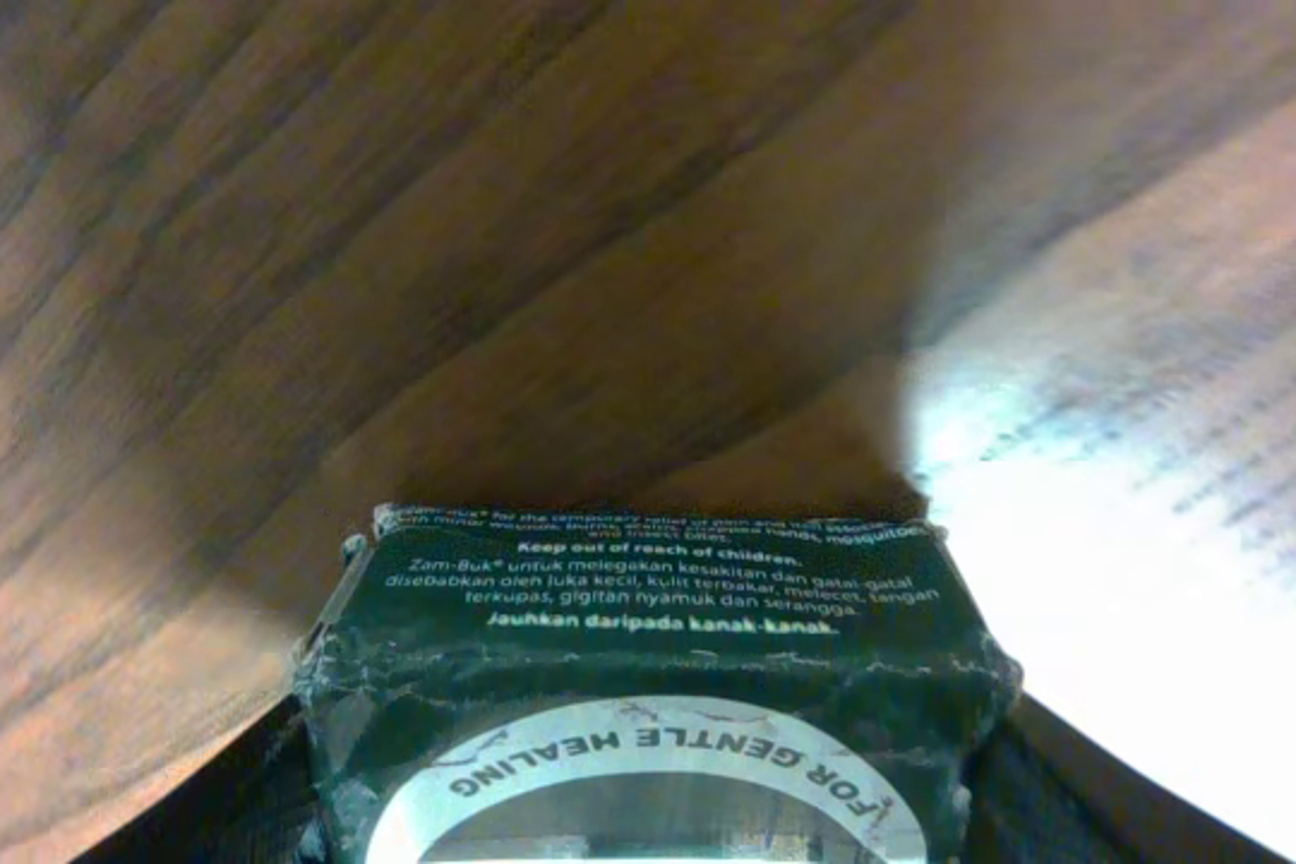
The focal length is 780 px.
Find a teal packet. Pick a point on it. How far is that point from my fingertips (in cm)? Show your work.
Where the fingertips would meet: at (617, 714), depth ≈ 9.5 cm
Teal packet: at (608, 685), depth ≈ 6.1 cm
Forward = object depth - fingertip depth = 6.1 - 9.5 = -3.4 cm
Right of the fingertips ≈ -0.1 cm
Down from the fingertips ≈ -1.5 cm
Distance = √(forward² + right² + down²) = √((-3.4)² + (-0.1)² + (-1.5)²) = 3.7 cm
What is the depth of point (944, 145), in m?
0.068
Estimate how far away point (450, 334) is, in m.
0.079
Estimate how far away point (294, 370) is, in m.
0.082
